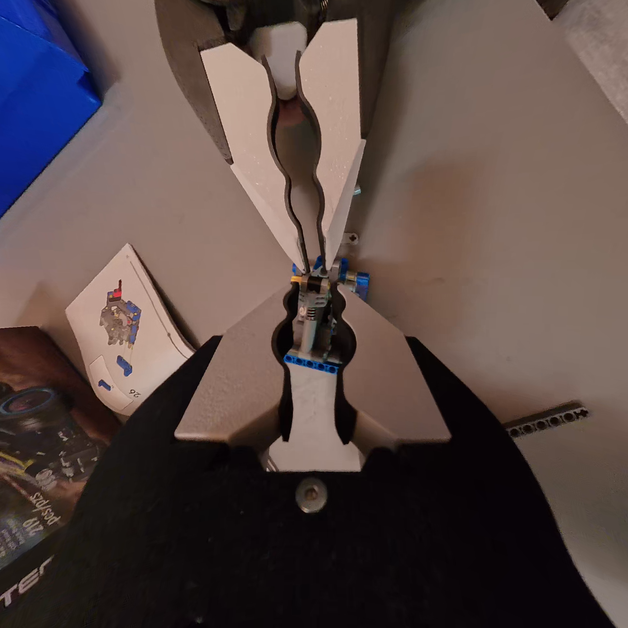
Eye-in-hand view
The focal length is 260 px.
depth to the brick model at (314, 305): 14.8 cm
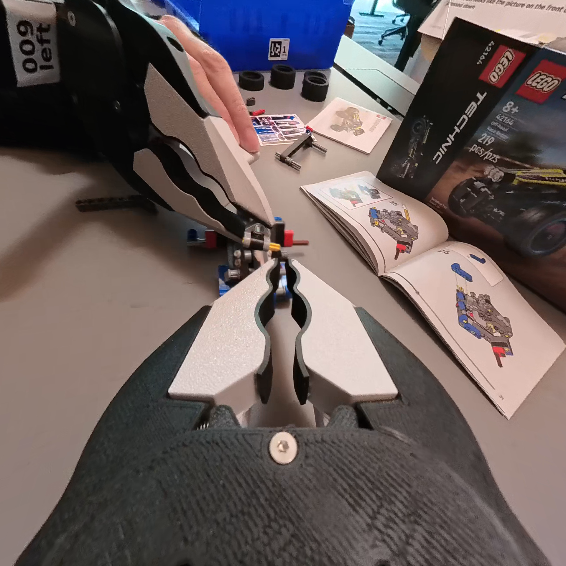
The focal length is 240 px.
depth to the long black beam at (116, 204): 21.6 cm
